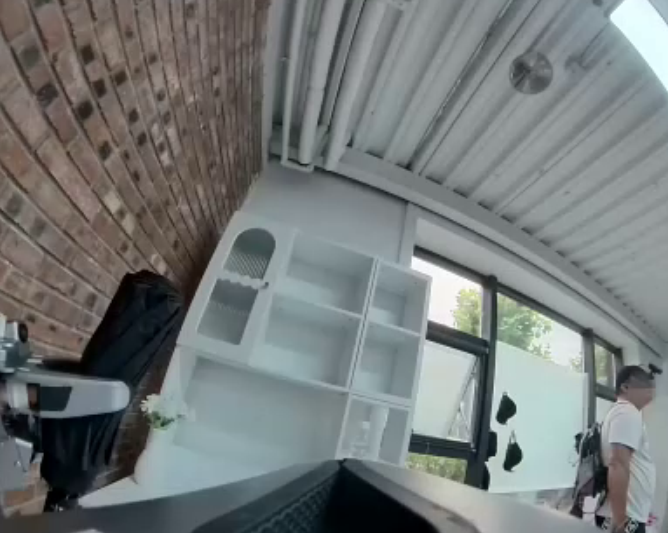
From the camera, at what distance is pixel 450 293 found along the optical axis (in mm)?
2047

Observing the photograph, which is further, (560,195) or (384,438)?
(560,195)

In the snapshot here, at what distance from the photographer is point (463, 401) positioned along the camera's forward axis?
1674 millimetres

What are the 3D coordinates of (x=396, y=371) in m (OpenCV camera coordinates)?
(0.312, 0.511, 1.194)

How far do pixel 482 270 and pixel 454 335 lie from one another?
28.51 inches

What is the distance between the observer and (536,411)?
170.8 centimetres

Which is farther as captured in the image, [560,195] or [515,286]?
[515,286]

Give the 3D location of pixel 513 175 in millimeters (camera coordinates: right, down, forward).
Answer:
(1229, -702, 1652)

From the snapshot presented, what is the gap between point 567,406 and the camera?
70.94 inches

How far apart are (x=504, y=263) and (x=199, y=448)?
2456 millimetres

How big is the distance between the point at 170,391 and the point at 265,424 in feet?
1.486

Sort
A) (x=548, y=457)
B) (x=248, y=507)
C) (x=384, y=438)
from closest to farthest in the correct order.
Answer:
(x=248, y=507)
(x=384, y=438)
(x=548, y=457)

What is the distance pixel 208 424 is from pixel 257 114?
158.0cm

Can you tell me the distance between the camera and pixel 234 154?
1281 millimetres

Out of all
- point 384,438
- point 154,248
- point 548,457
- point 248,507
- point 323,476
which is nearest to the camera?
point 248,507

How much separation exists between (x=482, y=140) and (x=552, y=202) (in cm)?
77.1

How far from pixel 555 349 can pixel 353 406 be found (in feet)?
7.712

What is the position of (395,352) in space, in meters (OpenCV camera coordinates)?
(0.318, 0.439, 1.281)

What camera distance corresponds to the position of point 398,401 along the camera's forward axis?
3.090 ft

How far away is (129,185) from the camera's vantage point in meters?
0.653

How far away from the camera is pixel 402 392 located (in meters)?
1.058

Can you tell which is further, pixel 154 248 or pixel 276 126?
pixel 276 126

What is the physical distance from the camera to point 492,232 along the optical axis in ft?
6.241
